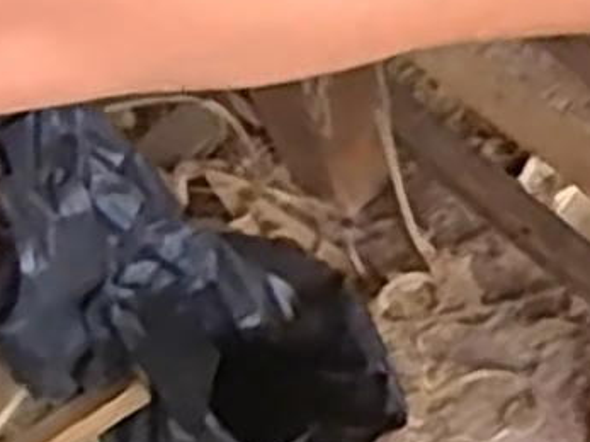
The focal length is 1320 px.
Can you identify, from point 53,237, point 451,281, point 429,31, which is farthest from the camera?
point 451,281

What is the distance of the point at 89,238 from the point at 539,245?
0.825 ft

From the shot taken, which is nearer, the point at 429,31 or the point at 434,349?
the point at 429,31

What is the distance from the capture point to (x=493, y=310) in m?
0.774

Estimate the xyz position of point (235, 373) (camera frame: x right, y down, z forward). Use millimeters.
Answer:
(-29, 77, 688)

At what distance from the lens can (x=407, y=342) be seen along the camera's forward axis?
2.531 feet

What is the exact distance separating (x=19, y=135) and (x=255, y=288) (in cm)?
16.9

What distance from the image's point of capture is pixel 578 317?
76.5cm

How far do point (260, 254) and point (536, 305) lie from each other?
0.191 metres

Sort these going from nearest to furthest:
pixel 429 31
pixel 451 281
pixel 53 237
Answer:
1. pixel 429 31
2. pixel 53 237
3. pixel 451 281

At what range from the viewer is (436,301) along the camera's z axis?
781mm

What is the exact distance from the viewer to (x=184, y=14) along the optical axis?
1.064ft

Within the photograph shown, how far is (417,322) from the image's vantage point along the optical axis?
2.548ft

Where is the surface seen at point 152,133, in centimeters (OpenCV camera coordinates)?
(-8.5, -5.3, 82.5)

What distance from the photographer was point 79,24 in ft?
1.035

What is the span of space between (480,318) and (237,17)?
0.474m

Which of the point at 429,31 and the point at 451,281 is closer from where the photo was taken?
the point at 429,31

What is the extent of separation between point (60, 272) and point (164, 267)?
6.7cm

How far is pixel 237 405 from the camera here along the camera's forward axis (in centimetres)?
68.5

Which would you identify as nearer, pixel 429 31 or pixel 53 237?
pixel 429 31

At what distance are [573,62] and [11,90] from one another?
246mm

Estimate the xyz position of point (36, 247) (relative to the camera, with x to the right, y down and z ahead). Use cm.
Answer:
(-10.2, 1.0, 56.0)

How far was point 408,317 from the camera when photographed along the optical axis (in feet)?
2.550
